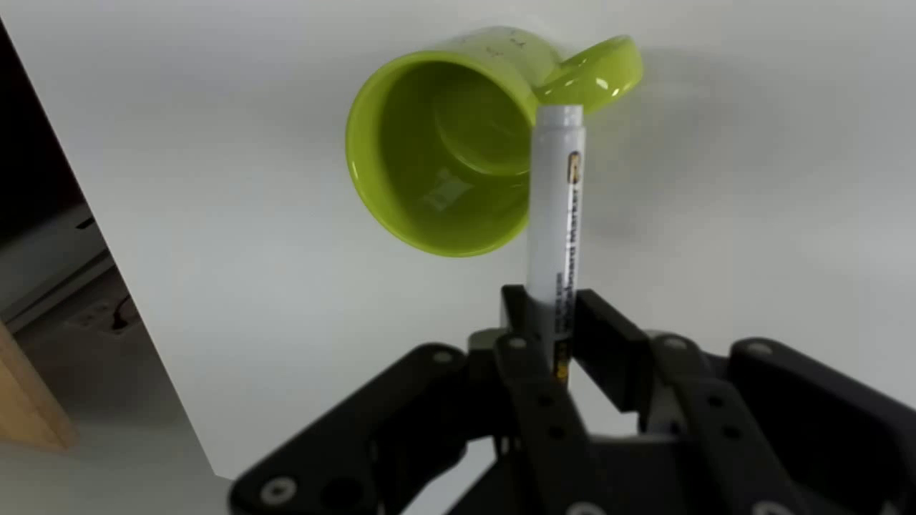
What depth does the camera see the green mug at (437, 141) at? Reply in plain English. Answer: The distance between the lens and the green mug at (437, 141) is 29.3 centimetres.
